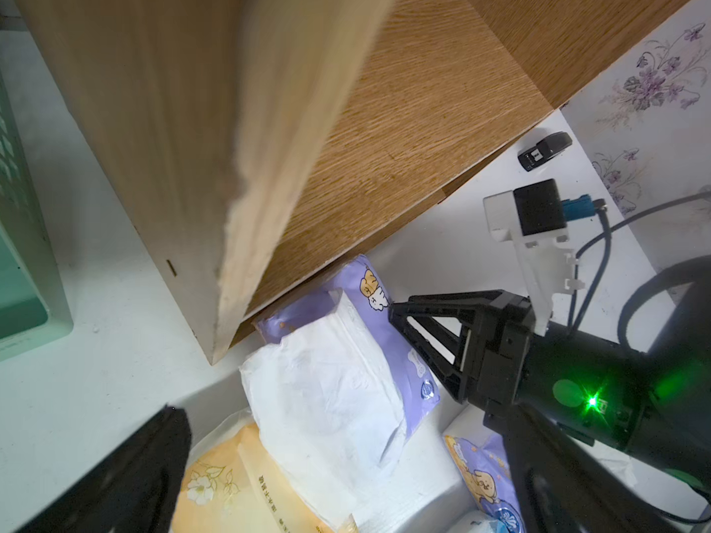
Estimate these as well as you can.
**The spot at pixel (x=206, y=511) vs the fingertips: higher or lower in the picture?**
lower

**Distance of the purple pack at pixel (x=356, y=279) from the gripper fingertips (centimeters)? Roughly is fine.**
18

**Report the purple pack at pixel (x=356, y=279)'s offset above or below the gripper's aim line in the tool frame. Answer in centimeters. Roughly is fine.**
down: 7

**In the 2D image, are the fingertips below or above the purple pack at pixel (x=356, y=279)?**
below

